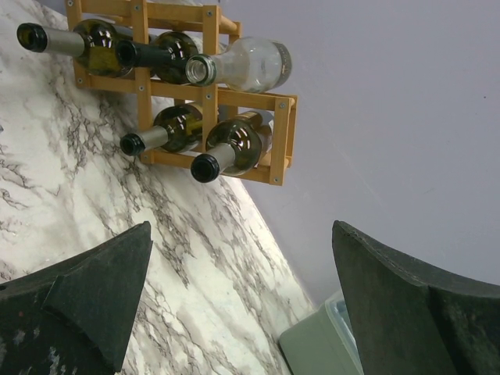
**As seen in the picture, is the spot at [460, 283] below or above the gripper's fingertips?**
Below.

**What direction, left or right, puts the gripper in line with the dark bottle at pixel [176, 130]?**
Left.

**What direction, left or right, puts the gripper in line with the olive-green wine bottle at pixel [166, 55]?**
Left.

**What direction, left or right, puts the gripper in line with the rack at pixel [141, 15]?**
Left.

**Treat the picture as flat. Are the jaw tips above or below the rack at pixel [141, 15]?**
Below.

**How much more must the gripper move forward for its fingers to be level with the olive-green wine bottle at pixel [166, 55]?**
320 mm.

